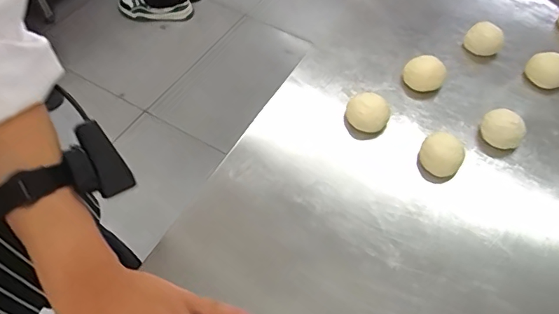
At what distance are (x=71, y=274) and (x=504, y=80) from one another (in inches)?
20.57

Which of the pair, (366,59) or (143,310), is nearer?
(143,310)

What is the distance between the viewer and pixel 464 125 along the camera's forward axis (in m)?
0.536

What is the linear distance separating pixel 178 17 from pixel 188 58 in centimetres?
16.6

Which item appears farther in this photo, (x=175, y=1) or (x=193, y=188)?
(x=175, y=1)

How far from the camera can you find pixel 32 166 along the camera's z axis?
1.204ft

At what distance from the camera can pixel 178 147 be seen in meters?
1.453

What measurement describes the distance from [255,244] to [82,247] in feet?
0.513

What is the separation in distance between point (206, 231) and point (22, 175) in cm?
17.1

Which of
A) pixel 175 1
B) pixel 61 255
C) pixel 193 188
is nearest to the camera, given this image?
pixel 61 255

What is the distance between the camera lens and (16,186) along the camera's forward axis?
1.199 feet

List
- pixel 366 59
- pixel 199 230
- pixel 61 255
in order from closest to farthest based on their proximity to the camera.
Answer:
pixel 61 255 → pixel 199 230 → pixel 366 59

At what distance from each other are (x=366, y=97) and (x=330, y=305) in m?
0.231

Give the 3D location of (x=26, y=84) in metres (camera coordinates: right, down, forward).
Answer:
(-0.192, -0.055, 0.354)

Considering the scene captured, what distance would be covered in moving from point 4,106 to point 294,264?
27.7 centimetres

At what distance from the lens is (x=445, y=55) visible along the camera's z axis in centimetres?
60.0

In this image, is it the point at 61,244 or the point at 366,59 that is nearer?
the point at 61,244

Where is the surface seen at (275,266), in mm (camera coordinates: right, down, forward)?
(-3, 106, 442)

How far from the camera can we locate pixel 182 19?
1.805m

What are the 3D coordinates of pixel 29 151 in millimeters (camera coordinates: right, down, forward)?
(-194, -5, 364)

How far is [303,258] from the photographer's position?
44.4 cm

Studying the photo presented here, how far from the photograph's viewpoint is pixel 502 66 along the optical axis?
1.912 ft

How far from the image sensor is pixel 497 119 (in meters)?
0.505
